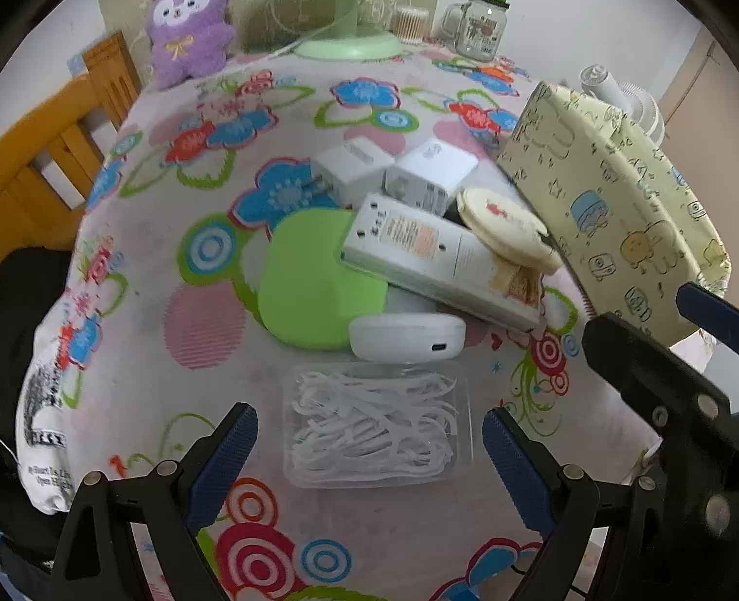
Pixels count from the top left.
What depth would a depth sensor at the camera report for the spot at pixel column 357, row 486, in mm? Roughly is fine. Leave out the unit.

128

How far away does the spot at pixel column 294, row 171 sit from the point where this was shot, in mm? Roughly is fine. Leave out the unit.

213

What's the distance from my viewpoint to the spot at pixel column 371, row 131, in mm? Roughly is fine. Leave out the unit.

242

From where this photo was taken, how far away is the spot at pixel column 475, row 526, in mm? Roughly is fine. Leave out the unit.

122

In this picture, how far from the camera is the spot at pixel column 238, row 509, in mm? Roughly is fine. Leave out the unit.

118

What distance separates the spot at pixel column 525, row 129 from the camera, in mm? Roughly is fine. Leave out the unit.

185

